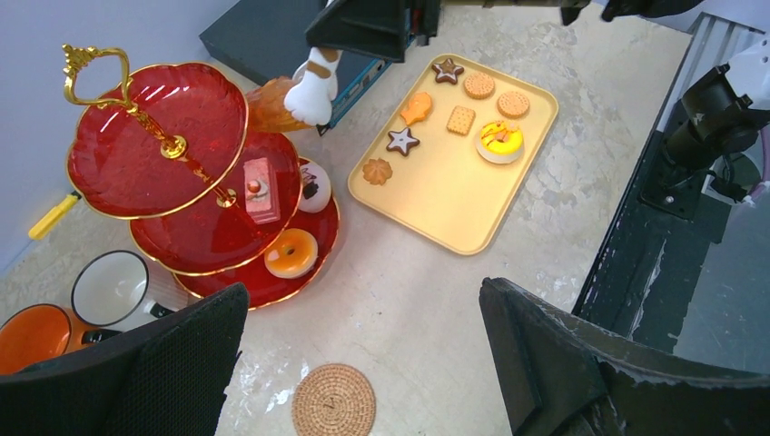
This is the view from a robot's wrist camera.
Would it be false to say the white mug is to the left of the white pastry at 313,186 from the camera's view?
no
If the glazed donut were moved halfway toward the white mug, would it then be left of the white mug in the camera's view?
no
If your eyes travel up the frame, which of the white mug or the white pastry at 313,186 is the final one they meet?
the white pastry
